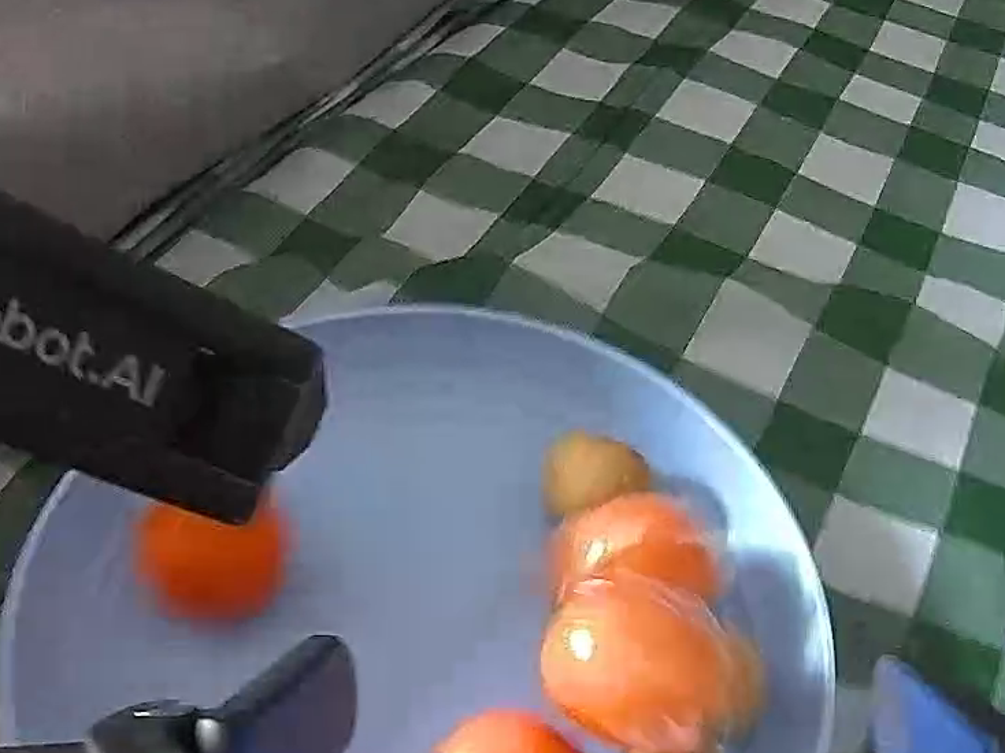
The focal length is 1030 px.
The way the light blue plate near [411, 504] must go, vertically in the frame, to land at the plastic-wrapped orange near [631, 659] is down.
To reach the plastic-wrapped orange near [631, 659], the light blue plate near [411, 504] would have to move horizontally in the image, toward the right.
